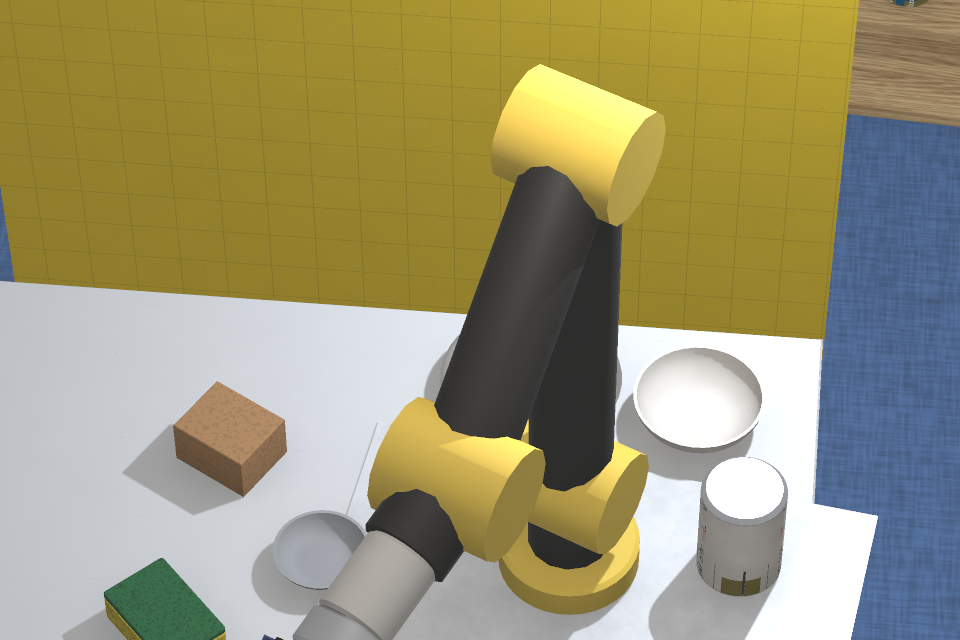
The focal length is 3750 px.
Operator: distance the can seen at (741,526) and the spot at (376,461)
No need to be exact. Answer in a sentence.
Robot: The can seen at (741,526) and the spot at (376,461) sit about 0.5 m from each other.
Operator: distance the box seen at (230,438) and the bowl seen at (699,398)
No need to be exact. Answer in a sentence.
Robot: The box seen at (230,438) and the bowl seen at (699,398) sit about 0.4 m from each other.
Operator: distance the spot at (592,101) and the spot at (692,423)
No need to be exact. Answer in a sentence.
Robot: The spot at (592,101) and the spot at (692,423) sit about 0.6 m from each other.
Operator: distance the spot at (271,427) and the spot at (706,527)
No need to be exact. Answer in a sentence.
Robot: The spot at (271,427) and the spot at (706,527) sit about 0.4 m from each other.
